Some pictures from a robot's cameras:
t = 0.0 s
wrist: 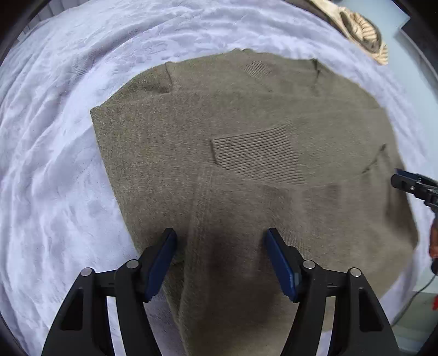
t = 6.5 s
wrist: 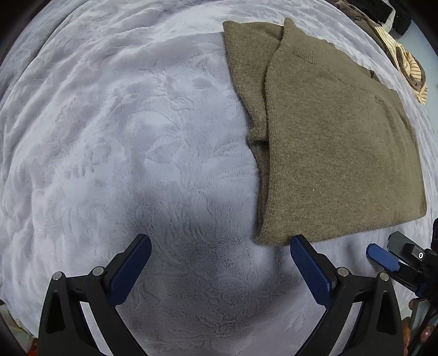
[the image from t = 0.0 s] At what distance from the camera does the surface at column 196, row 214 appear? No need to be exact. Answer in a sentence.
The distance from the camera to the surface at column 196, row 214 comes out to 13 cm.
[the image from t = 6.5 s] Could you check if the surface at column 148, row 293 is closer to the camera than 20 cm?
yes
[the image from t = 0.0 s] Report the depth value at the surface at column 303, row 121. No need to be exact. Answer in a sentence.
Relative to the camera, the surface at column 303, row 121 sits at a depth of 16 cm.
